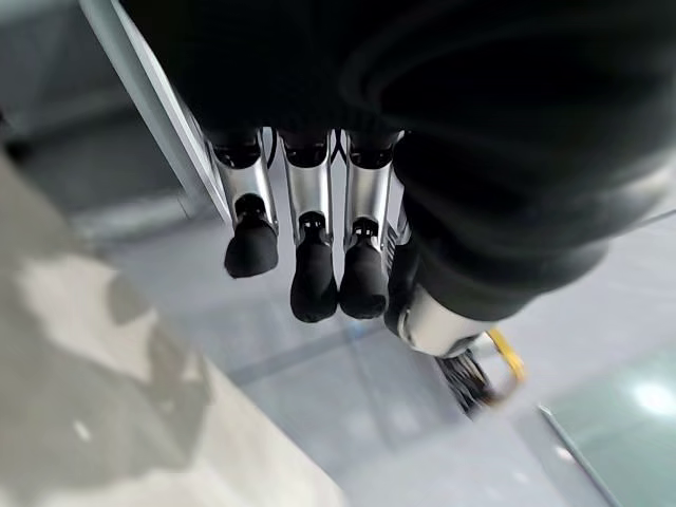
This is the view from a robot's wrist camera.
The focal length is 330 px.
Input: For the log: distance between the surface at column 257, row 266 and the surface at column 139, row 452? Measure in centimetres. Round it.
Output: 8 centimetres.
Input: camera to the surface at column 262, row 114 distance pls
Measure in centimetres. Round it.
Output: 8 centimetres.
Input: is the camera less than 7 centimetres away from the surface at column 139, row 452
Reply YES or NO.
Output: NO.
